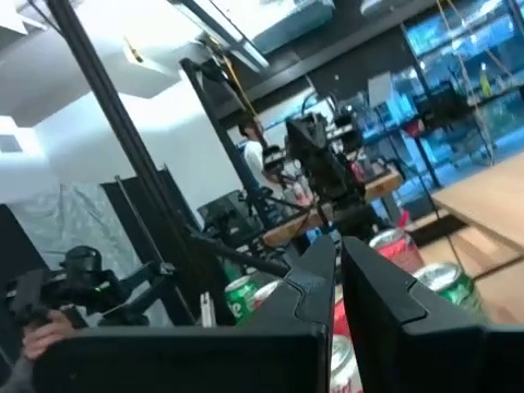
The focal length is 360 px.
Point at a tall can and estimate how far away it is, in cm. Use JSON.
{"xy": [393, 243], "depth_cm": 48.6}
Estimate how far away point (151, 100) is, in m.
3.826
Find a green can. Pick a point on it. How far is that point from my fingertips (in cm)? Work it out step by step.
Where the fingertips would meet: at (344, 253), depth ≈ 10.9 cm
Green can: at (240, 289), depth ≈ 67.4 cm
Ahead = object depth − fingertip depth = 67.4 − 10.9 = 56.5 cm
Right of the fingertips ≈ -14.2 cm
Down from the fingertips ≈ 16.5 cm
Distance = √(ahead² + right² + down²) = √(56.5² + (-14.2)² + 16.5²) = 60.5 cm
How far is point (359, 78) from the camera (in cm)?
416.6
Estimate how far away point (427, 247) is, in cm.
70.0
